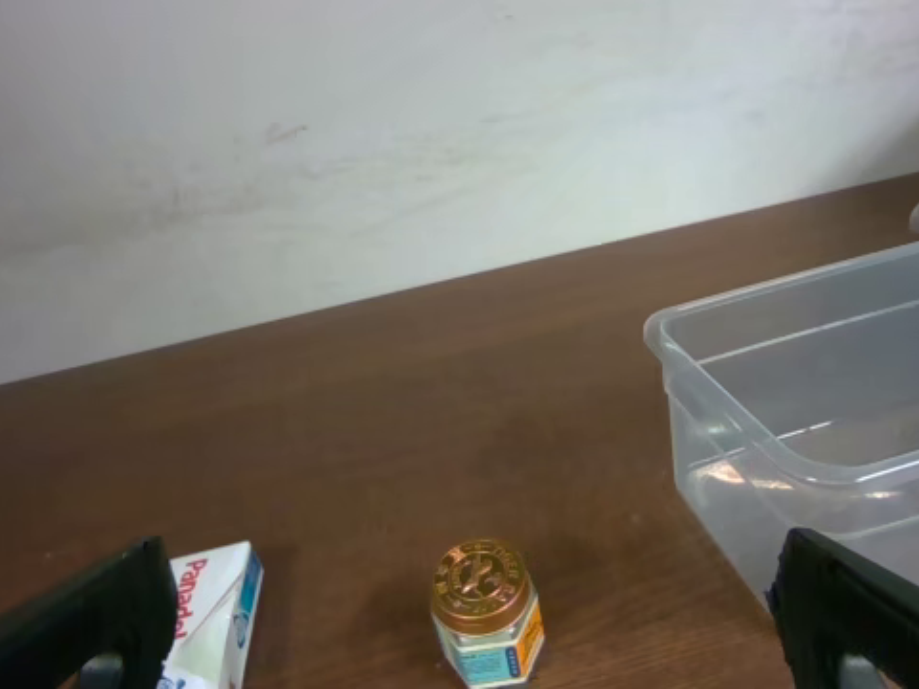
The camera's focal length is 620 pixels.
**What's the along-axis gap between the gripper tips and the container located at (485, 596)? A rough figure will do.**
approximately 10cm

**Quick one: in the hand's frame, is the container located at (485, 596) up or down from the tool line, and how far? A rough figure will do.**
down: 12cm

